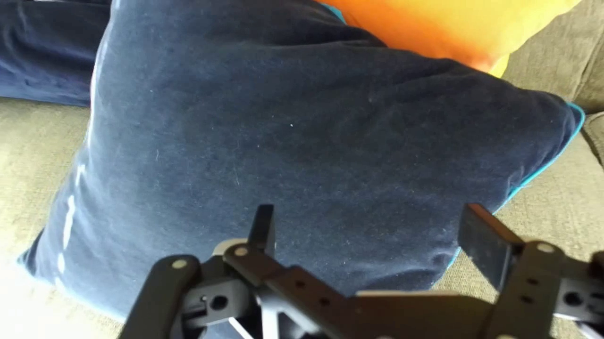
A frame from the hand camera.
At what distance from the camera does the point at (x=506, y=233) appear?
5.1 in
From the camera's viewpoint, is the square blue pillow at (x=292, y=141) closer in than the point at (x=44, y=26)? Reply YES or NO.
YES
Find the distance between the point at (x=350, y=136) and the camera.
9.7 in
